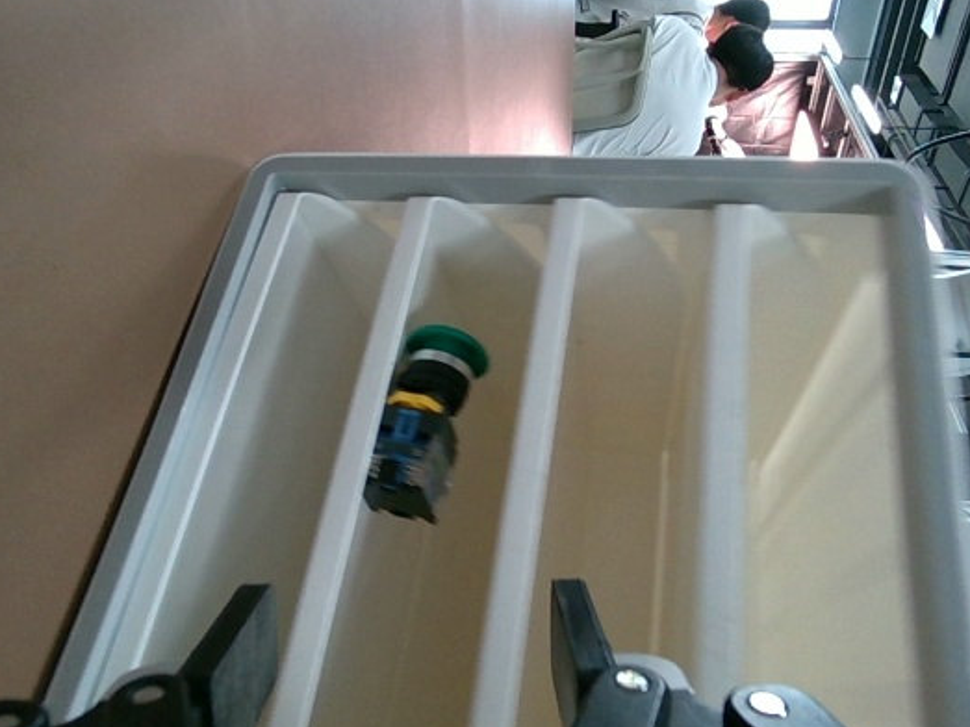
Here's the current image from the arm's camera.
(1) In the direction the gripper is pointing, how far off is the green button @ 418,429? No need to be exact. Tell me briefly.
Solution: Roughly 117 mm.
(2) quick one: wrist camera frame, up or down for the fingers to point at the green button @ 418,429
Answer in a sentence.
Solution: It has to go up to point at the green button @ 418,429.
